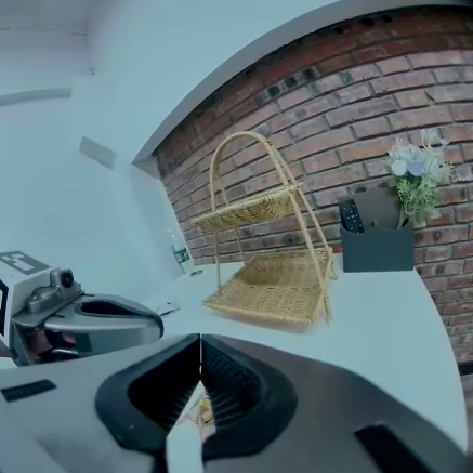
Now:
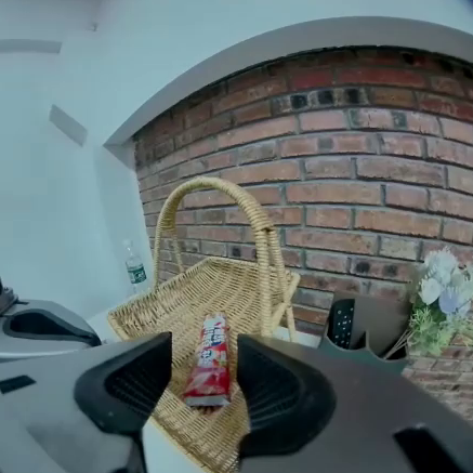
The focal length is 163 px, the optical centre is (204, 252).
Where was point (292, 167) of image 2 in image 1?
[283, 137]
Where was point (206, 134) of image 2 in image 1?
[214, 134]
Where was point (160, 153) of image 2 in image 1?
[180, 158]
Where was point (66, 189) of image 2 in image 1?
[108, 202]
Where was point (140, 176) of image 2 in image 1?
[166, 183]
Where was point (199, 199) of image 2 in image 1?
[221, 183]
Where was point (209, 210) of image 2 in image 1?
[231, 189]
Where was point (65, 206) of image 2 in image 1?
[109, 215]
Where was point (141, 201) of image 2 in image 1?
[170, 203]
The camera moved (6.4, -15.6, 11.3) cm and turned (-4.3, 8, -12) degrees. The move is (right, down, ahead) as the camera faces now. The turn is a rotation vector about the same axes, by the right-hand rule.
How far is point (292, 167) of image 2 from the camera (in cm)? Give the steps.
Match in image 1: (283, 137)
Lens distortion: too large to triangulate
Depth by eye ≈ 35.5 cm
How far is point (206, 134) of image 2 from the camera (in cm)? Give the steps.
Match in image 1: (214, 134)
Lens distortion: too large to triangulate
Depth by eye ≈ 46.2 cm
